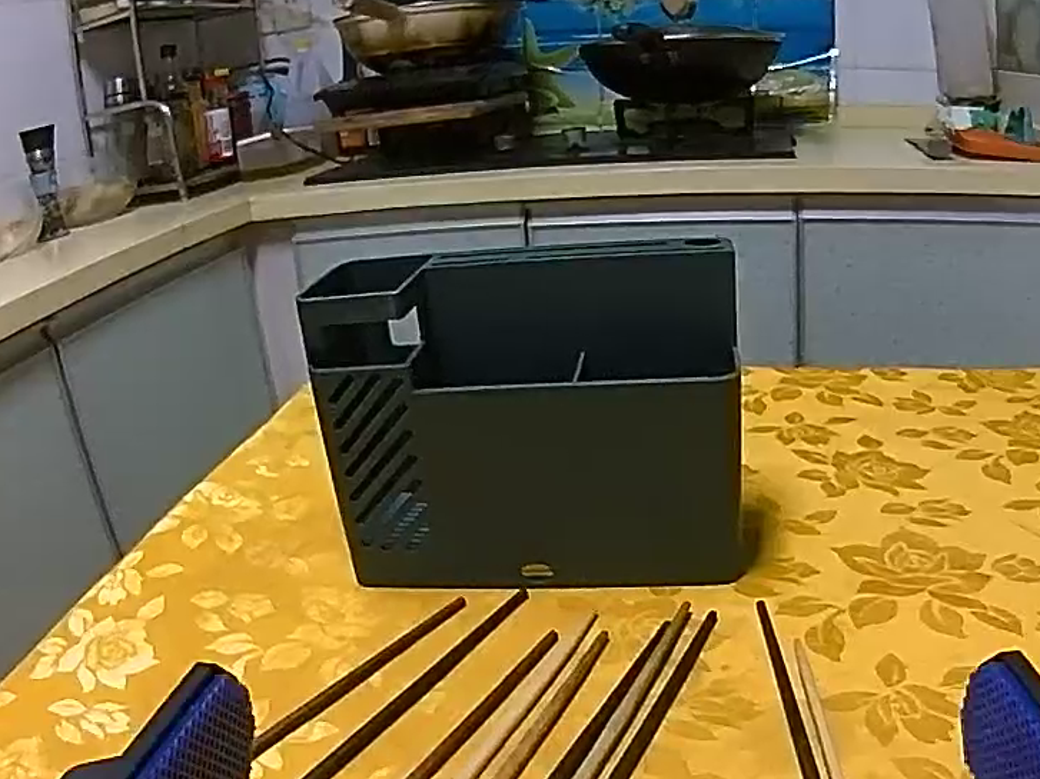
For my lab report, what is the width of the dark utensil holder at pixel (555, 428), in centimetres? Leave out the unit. 19.6
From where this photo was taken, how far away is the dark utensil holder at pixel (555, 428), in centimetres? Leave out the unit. 39.3
